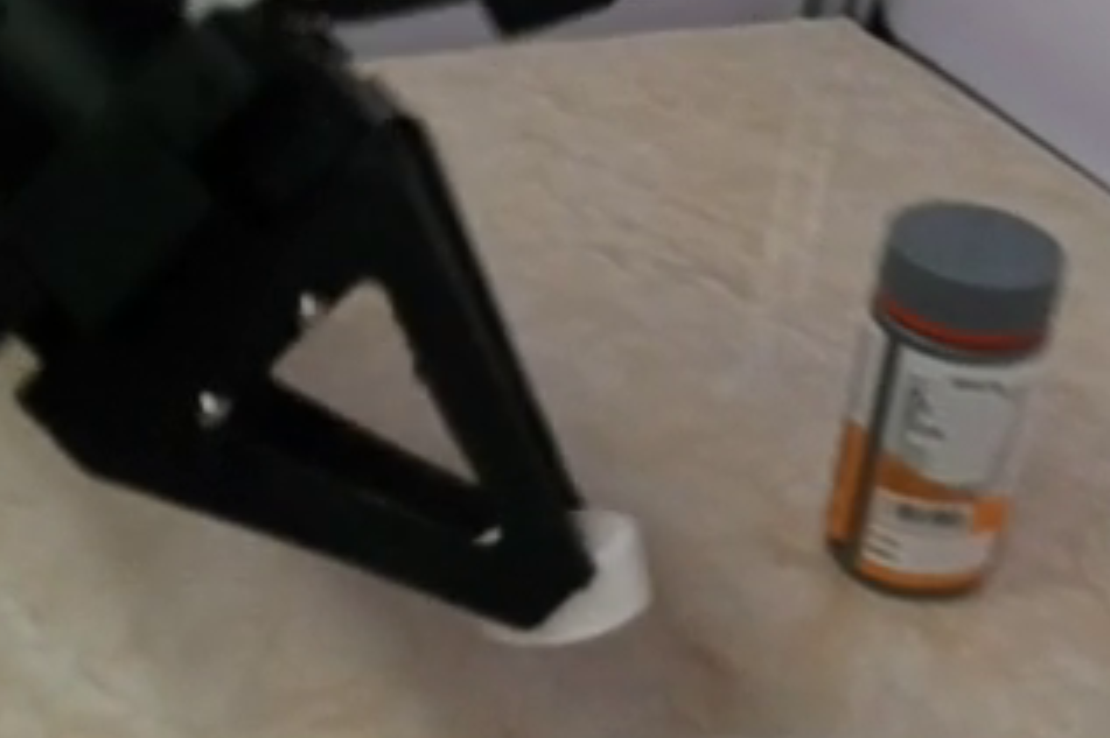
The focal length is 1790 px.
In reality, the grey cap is 1.9 inches wide.
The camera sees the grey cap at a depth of 18.9 inches.
